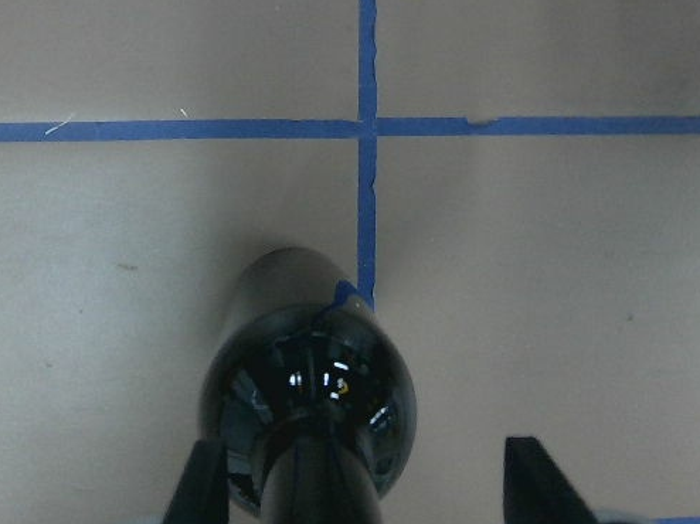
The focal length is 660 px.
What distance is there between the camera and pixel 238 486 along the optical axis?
7.96 inches

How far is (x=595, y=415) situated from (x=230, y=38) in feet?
0.977

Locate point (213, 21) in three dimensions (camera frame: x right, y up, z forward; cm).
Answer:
(-7.1, 12.5, 33.2)

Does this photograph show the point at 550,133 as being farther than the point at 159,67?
Yes

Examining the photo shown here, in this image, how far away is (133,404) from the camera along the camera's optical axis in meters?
0.365

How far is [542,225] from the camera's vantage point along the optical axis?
1.218ft

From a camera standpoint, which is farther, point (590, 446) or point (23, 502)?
point (590, 446)

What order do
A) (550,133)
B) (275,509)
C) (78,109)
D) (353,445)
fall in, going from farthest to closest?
(550,133), (78,109), (353,445), (275,509)

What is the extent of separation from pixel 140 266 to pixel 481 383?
0.203m

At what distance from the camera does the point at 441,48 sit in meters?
0.347

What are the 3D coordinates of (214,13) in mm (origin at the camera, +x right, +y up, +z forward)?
(-70, 129, 331)

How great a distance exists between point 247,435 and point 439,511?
0.775ft

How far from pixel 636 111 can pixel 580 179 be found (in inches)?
1.88

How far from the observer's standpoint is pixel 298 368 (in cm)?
19.9

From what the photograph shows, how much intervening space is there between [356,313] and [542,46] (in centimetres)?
20.8

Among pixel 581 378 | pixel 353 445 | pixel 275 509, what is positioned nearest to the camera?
pixel 275 509

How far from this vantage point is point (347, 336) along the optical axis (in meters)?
0.210

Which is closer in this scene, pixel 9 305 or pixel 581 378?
pixel 9 305

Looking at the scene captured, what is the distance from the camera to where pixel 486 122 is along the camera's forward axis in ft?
1.172

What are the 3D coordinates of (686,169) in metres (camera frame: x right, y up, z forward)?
(0.188, 0.052, 0.374)

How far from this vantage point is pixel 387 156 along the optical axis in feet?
1.164

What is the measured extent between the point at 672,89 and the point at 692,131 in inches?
1.02

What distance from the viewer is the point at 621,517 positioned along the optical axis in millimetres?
409
